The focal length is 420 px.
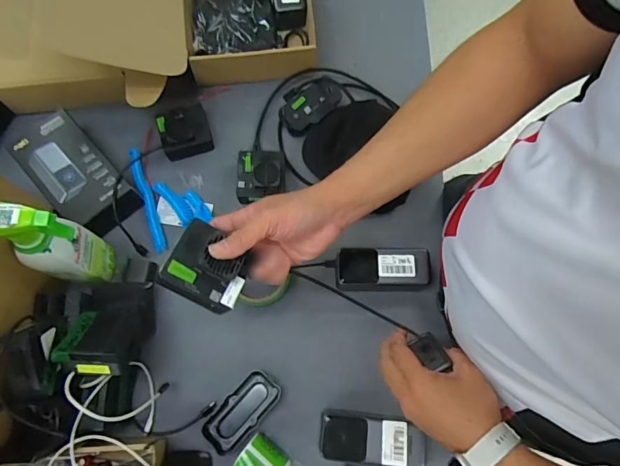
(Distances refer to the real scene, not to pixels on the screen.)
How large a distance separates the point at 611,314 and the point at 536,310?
0.192ft

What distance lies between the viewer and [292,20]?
739 mm

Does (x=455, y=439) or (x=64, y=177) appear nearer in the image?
(x=455, y=439)

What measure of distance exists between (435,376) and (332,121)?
0.398 meters

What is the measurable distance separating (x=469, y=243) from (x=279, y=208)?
177mm

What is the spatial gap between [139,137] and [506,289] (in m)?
0.607

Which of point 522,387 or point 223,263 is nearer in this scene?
point 522,387

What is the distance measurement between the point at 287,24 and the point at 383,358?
58.8 cm

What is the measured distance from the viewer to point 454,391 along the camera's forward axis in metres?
0.421

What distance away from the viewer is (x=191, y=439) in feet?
1.835

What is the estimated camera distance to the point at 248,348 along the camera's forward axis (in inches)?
23.17

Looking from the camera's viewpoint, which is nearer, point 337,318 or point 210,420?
point 210,420

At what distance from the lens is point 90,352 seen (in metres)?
0.476

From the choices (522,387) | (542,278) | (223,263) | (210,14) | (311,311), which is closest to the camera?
(542,278)

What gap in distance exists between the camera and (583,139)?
25.2 centimetres

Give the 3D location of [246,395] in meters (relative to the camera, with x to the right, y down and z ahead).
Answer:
(-0.085, 0.218, 0.569)

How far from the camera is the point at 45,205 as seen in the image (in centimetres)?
60.2

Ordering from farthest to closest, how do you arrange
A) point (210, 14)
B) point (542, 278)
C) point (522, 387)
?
1. point (210, 14)
2. point (522, 387)
3. point (542, 278)

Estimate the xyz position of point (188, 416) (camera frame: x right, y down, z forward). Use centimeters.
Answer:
(-16.4, 24.7, 57.1)

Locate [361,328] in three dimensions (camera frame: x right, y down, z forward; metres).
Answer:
(0.074, 0.137, 0.611)

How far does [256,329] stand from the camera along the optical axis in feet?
1.954

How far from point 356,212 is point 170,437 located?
0.396 metres

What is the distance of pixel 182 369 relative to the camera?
584mm
